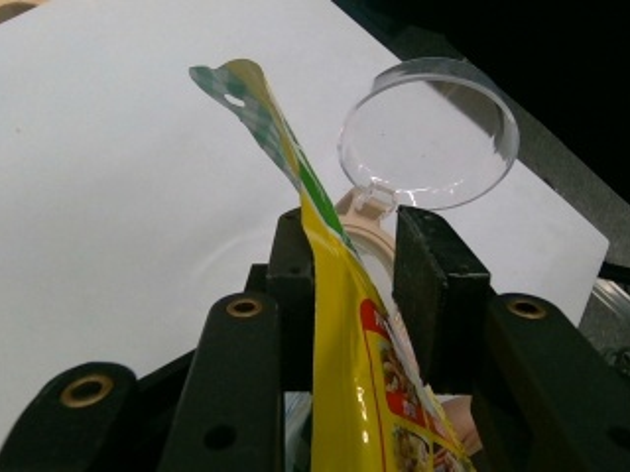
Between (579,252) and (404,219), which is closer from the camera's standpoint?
(404,219)

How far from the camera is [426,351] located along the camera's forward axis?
0.084 meters

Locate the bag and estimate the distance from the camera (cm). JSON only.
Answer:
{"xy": [343, 333], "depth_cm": 7.5}

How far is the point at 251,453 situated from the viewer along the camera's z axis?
1.84 inches

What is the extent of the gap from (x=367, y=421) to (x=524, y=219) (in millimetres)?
390

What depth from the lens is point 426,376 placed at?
84mm

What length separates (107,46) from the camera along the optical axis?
33.0cm

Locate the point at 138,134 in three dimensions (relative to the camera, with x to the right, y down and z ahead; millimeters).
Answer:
(-129, -74, 312)

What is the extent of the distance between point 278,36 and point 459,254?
36.3cm

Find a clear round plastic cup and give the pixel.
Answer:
[430,134]

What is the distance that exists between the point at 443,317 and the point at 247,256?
0.239 metres

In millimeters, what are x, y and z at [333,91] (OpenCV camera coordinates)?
(17, -131, 386)

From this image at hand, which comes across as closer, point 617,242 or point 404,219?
point 404,219

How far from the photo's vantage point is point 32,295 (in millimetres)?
255

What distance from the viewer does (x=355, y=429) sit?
0.066 meters

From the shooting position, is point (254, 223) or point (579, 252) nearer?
point (254, 223)

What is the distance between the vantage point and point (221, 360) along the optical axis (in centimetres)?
6.1

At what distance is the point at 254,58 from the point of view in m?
0.371
